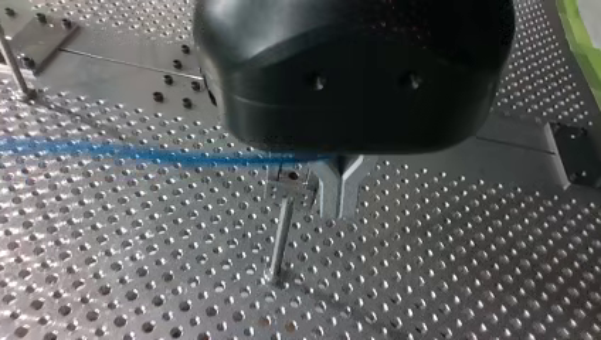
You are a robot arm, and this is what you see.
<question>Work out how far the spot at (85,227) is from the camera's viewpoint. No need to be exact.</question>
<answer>35 cm</answer>
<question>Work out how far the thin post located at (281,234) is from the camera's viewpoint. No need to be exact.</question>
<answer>30 cm</answer>
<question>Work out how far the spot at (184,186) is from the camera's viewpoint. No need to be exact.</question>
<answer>39 cm</answer>
